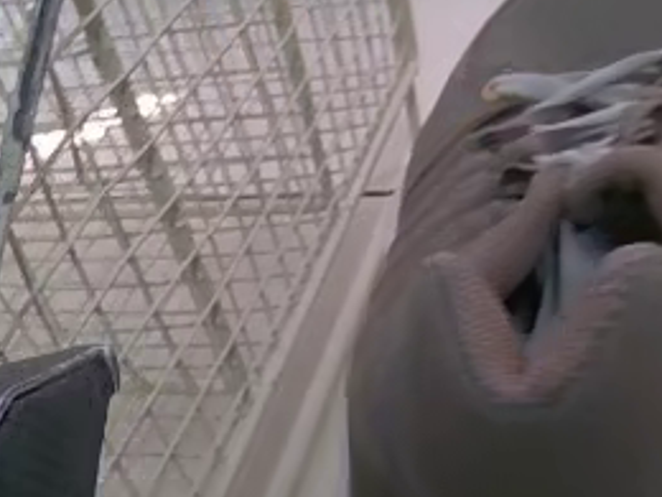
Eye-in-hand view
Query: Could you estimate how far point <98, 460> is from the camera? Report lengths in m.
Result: 0.097
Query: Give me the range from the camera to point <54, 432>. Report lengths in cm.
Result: 8.6
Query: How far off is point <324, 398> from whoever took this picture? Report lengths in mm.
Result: 247
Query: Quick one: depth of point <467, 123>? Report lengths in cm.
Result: 18.4
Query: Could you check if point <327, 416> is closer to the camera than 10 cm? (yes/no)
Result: No
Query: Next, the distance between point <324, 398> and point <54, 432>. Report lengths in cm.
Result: 16.4
